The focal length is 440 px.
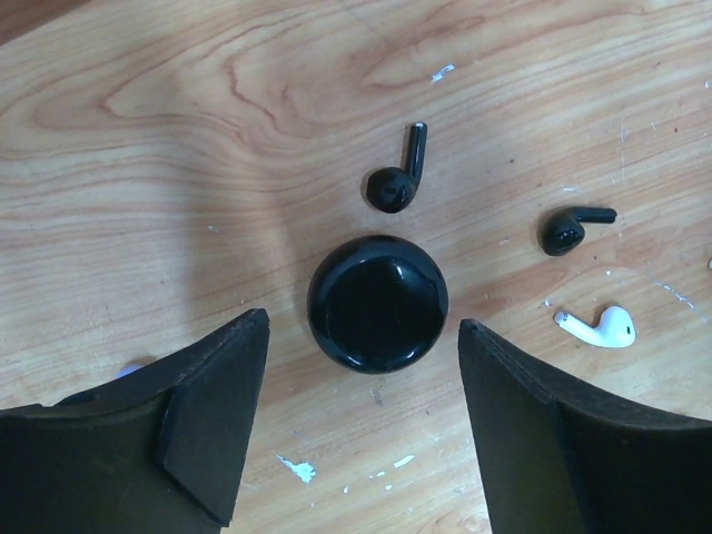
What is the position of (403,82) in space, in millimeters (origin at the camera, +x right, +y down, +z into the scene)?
(14, -65, 149)

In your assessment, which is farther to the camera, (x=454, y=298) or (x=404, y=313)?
(x=454, y=298)

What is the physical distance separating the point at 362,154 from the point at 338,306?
54mm

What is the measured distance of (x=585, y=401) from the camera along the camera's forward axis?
0.08 meters

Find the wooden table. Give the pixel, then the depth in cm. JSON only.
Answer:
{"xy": [167, 135], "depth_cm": 14.0}

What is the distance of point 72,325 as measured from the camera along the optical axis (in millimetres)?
148

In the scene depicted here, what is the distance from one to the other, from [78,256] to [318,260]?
0.263 ft

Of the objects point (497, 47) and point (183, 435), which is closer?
point (183, 435)

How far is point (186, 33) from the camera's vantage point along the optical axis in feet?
0.44

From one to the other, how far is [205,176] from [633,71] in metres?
0.16

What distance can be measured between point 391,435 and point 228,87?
0.14 metres

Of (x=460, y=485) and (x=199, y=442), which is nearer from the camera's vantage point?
(x=199, y=442)

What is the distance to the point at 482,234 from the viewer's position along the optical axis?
0.544 feet

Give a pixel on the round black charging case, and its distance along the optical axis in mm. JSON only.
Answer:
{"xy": [378, 303], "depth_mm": 146}

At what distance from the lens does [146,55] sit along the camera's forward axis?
0.14 m

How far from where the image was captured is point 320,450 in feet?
0.57

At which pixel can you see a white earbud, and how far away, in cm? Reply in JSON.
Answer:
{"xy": [601, 325], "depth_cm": 17.7}

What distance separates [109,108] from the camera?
0.446ft

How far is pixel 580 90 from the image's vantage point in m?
0.16

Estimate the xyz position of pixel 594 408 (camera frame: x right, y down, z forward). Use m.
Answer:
(0.039, 0.023, 0.073)
